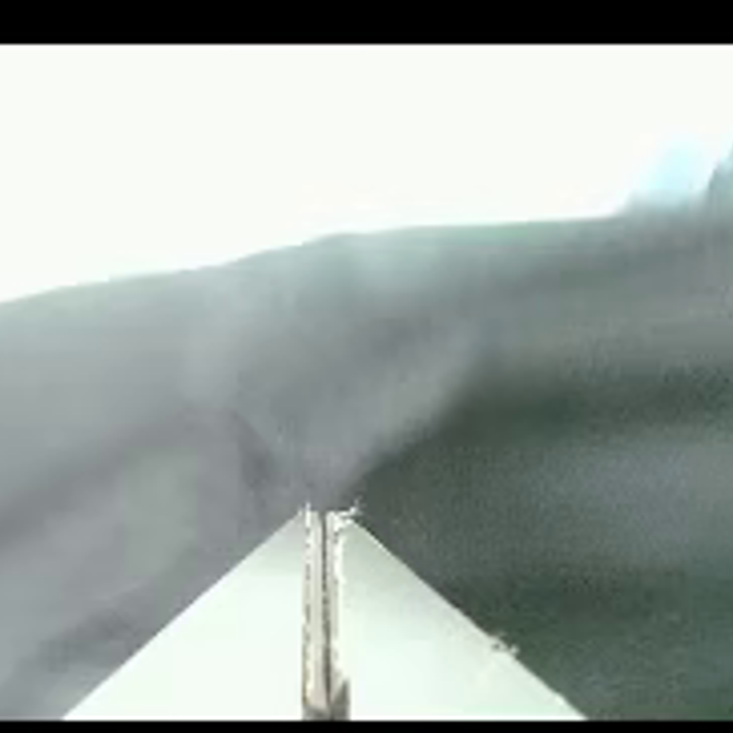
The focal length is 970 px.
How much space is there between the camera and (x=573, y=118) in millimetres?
322

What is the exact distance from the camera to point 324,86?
24.8 centimetres

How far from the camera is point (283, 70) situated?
238mm

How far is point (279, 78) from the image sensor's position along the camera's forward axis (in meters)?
0.238
